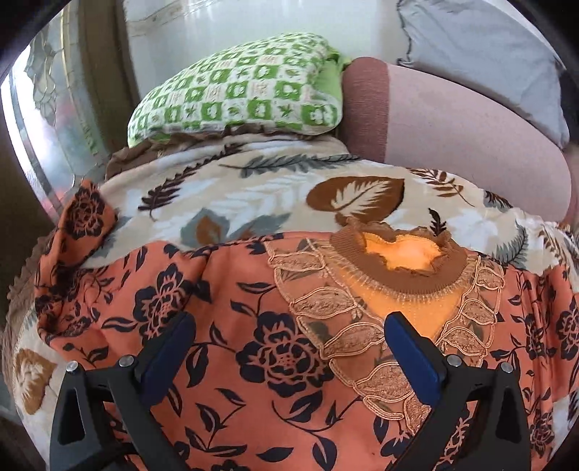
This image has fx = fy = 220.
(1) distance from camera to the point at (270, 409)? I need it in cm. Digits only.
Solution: 12.7
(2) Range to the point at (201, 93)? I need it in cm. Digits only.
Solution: 32.7
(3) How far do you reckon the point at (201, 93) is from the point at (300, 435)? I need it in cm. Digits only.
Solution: 51.2
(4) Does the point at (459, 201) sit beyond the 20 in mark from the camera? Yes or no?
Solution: No
